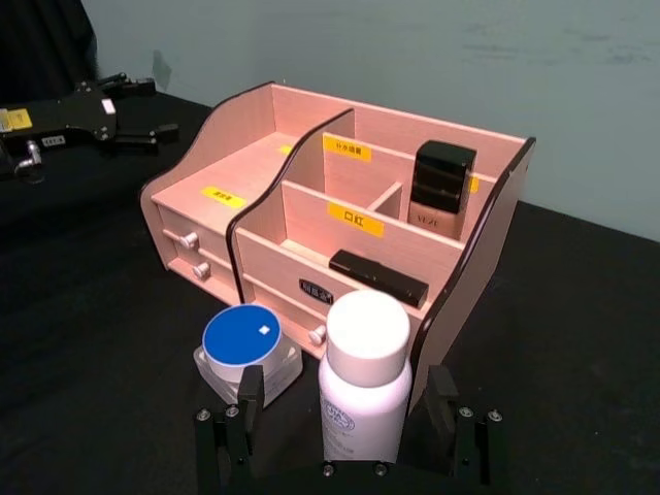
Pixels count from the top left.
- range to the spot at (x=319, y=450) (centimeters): 27.0
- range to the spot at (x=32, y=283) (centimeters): 40.3
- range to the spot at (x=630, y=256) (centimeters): 39.6
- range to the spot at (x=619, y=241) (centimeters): 41.4
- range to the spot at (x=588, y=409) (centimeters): 28.1
